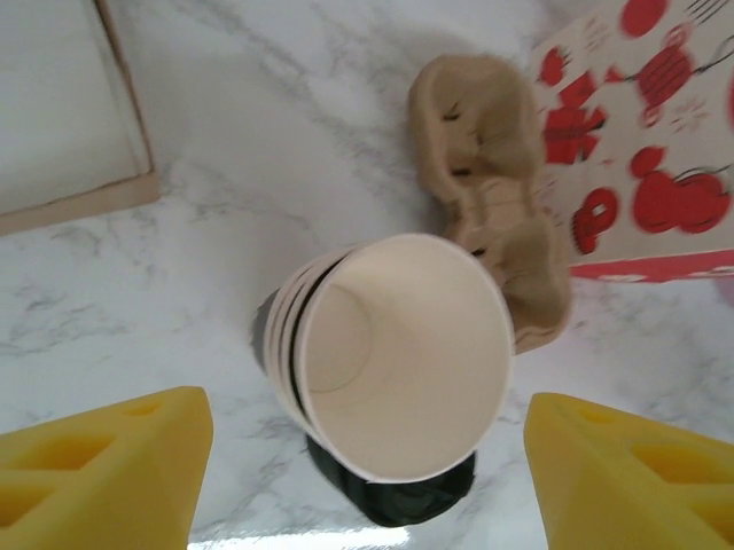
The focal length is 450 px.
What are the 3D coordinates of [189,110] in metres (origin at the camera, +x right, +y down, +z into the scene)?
(-0.114, -0.105, 0.289)

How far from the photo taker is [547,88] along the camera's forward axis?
0.397m

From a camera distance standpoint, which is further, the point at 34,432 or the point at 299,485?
the point at 299,485

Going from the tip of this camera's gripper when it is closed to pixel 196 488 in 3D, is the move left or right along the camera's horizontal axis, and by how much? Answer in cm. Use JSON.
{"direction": "left", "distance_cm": 3.5}

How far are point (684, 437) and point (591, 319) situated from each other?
391mm

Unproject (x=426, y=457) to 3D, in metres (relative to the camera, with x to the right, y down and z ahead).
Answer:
(0.023, 0.070, 0.171)

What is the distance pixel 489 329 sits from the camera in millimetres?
183

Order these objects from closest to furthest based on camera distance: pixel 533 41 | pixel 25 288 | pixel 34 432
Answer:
pixel 34 432 < pixel 25 288 < pixel 533 41

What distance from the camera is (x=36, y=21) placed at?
0.241 meters

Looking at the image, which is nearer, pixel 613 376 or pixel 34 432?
pixel 34 432

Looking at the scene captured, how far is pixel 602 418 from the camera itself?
78 millimetres

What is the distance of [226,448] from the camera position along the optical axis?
0.926 ft

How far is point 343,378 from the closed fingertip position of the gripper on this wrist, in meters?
0.169

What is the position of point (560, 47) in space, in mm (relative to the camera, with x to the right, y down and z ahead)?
(169, -196, 386)

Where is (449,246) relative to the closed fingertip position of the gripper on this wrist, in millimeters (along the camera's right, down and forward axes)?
(32, -40, 81)

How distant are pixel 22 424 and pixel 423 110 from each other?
29.9 cm

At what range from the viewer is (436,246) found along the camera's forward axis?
17.8 centimetres

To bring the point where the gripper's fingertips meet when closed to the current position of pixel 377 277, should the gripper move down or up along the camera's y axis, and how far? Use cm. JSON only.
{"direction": "up", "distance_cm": 2.7}

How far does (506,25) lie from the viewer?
409 mm

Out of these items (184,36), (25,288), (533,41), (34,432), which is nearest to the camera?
(34,432)

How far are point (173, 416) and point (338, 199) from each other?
26.2cm

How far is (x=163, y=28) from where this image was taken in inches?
11.27

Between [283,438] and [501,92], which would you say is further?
[501,92]

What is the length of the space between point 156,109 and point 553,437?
0.291 meters

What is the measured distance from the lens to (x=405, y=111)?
35.7 cm

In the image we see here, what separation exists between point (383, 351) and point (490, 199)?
0.136m

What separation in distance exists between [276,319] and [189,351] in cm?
12.0
